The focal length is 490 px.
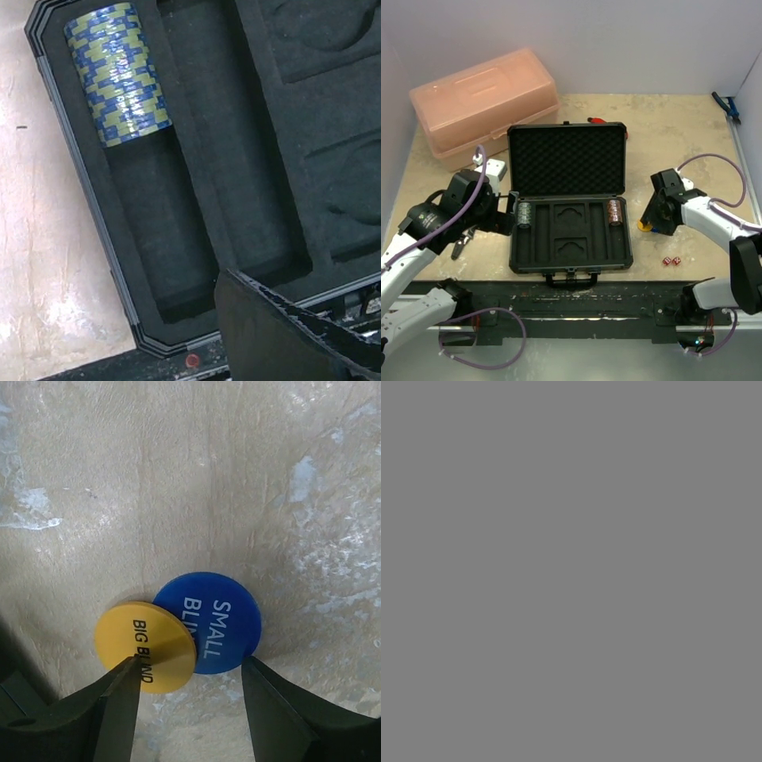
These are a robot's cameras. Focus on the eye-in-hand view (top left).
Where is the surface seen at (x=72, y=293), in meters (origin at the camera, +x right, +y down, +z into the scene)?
(-0.079, 0.069, 0.321)

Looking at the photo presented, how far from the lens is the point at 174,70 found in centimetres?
26.8

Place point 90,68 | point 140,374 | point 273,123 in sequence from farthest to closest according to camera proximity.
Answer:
point 140,374 → point 273,123 → point 90,68

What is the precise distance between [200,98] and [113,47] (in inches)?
2.67

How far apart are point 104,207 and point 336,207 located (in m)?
0.146

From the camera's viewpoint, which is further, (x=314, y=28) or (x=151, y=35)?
(x=314, y=28)

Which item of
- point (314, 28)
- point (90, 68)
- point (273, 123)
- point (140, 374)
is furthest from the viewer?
point (140, 374)

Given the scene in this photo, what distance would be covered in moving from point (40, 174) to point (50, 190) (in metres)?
0.012

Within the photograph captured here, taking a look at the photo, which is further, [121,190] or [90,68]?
[121,190]

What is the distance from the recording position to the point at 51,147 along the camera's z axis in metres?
0.305

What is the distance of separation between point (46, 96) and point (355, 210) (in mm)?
204

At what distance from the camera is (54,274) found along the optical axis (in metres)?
0.316

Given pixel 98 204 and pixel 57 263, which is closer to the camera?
pixel 98 204

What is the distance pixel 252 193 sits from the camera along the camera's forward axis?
0.307 meters

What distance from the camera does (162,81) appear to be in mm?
265

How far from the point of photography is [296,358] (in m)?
0.094

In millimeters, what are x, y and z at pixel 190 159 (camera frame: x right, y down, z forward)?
(-2, -17, 275)

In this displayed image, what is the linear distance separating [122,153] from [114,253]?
0.059 metres

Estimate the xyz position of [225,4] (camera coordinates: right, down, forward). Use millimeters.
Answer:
(18, -104, 282)

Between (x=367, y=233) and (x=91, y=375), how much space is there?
201 millimetres

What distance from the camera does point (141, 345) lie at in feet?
0.925

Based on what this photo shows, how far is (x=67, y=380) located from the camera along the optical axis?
328mm

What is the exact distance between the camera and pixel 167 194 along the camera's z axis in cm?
29.7
